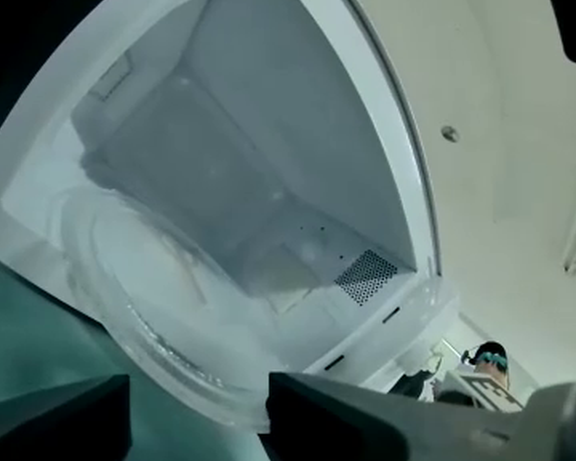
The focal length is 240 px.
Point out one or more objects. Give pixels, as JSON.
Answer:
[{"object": "plate", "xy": [168, 308]}]

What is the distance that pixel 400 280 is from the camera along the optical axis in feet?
0.811

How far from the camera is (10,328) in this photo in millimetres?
61

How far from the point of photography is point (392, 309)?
25.3 cm

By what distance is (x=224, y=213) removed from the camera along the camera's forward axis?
0.403 m

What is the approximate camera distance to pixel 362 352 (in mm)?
250

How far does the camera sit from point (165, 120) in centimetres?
30.1

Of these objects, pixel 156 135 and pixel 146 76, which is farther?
pixel 156 135

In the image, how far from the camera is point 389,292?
24.6 cm

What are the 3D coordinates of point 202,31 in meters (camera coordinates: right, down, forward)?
(-0.059, -0.176, 0.173)

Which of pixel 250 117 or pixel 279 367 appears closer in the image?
pixel 279 367

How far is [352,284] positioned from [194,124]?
298 millimetres

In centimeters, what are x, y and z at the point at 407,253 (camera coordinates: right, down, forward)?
(11.5, 2.0, 23.9)

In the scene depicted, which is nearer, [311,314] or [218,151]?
[311,314]

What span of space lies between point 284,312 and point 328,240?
110 mm

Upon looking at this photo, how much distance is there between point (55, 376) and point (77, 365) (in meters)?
0.017

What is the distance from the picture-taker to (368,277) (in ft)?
0.873

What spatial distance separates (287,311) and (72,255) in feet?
0.783
